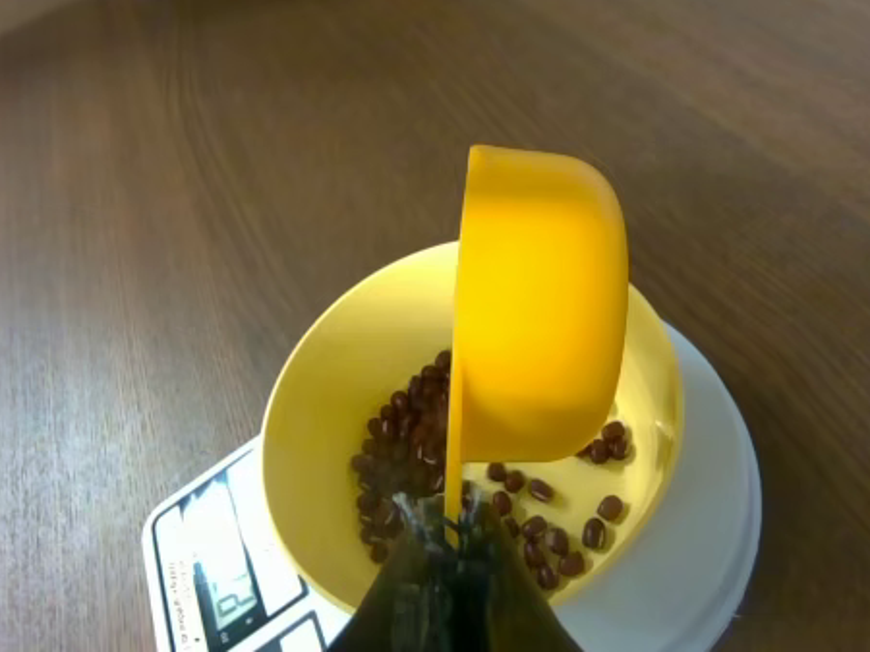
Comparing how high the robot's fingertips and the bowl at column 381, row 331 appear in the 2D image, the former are lower.
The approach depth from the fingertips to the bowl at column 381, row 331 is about 121 millimeters.
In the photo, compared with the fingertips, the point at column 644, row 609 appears lower.
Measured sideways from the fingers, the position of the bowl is 29 millimeters left.
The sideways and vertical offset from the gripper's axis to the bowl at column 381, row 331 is 29 millimeters left and 28 millimeters down.
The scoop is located 36 millimeters from the end effector's fingertips.
